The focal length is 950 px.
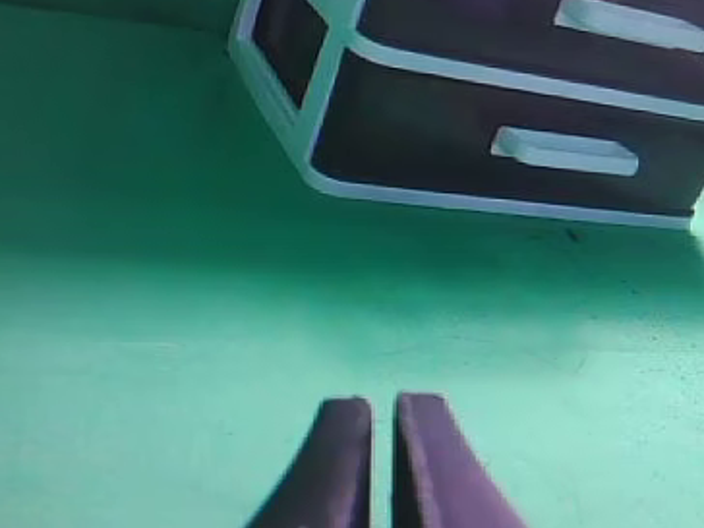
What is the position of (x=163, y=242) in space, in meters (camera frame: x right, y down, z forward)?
(-0.099, -0.011, 0.501)

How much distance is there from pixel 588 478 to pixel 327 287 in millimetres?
166

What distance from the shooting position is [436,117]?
0.603 metres

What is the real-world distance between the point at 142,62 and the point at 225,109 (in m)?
0.074

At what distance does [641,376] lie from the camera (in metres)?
0.540

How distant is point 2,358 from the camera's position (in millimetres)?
395

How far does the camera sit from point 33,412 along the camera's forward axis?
37.6cm

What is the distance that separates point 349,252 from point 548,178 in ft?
0.607

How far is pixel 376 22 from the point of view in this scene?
21.84 inches

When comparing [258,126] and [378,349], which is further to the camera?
[258,126]

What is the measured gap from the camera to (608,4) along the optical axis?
0.589m

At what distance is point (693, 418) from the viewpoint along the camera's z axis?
52.0 centimetres

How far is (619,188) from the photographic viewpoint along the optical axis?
694 mm

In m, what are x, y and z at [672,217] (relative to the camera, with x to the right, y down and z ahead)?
(0.247, -0.036, 0.731)

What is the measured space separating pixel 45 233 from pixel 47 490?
0.164m

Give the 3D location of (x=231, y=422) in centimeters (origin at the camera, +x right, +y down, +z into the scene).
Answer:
(-5.1, 6.7, 40.6)

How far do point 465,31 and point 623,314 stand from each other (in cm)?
20.3

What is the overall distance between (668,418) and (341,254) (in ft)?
0.658

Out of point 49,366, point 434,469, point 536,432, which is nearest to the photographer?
point 434,469

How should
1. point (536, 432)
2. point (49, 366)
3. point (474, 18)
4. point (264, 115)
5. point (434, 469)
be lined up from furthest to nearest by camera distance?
point (264, 115)
point (474, 18)
point (536, 432)
point (49, 366)
point (434, 469)

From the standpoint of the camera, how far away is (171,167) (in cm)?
57.1

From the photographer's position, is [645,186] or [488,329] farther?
[645,186]

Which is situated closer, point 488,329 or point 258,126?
point 488,329
